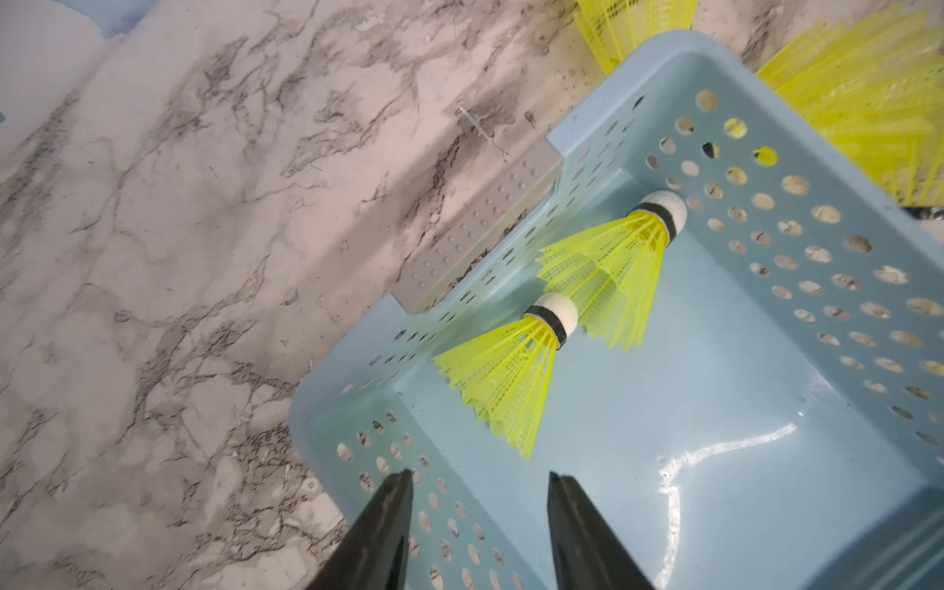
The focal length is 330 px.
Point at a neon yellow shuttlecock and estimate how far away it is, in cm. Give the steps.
Pixel: (601, 265)
Edges: (561, 240), (658, 276)
Span in pixels = √((658 - 561)² + (276 - 240)²) = 103 px
Physical span ≈ 5.1 cm
Distance from the camera = focal length × physical span / span in pixels = 330 × 5.1 / 103 = 16.3 cm
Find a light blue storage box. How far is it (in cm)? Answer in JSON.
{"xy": [749, 441], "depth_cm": 18.4}
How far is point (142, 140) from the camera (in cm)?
23.5
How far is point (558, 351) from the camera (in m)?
0.20
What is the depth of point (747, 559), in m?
0.18
